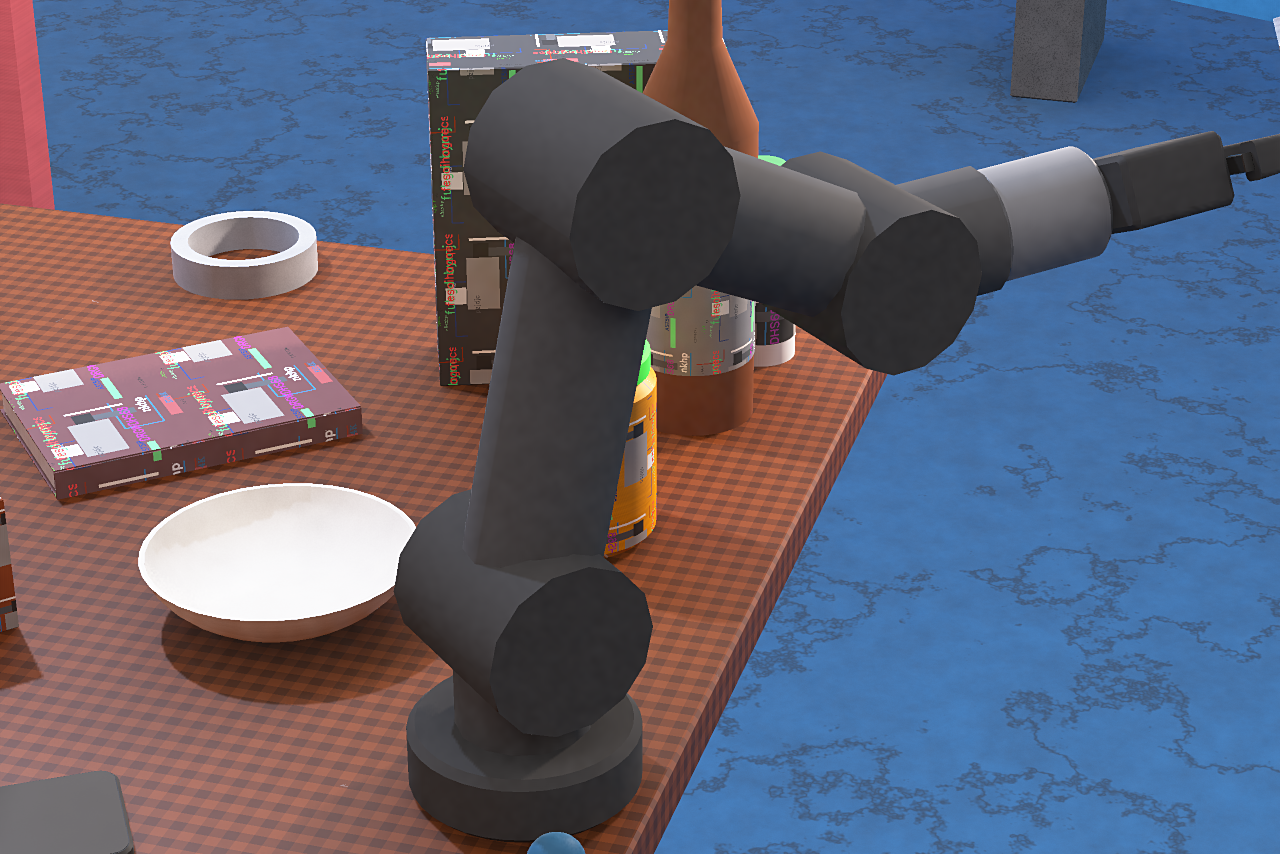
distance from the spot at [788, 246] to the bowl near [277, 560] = 0.39 metres
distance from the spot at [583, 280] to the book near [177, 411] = 0.54 metres
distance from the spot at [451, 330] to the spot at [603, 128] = 0.55 metres
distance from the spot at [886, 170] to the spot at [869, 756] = 1.76 metres
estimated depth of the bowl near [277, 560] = 1.46 metres
